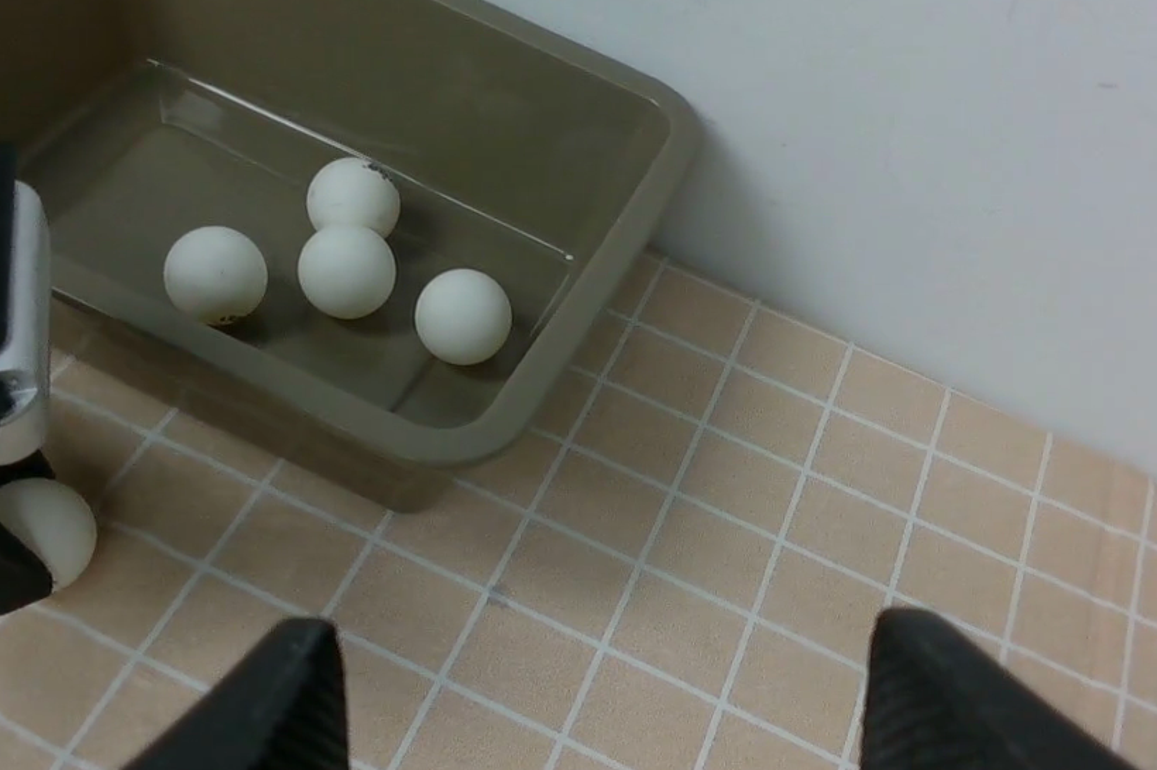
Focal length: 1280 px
Question: For a two-finger grasp, how wide is the ball at (460, 310)?
a. 0.07 meters b. 0.04 meters c. 0.02 meters d. 0.11 meters
Answer: b.

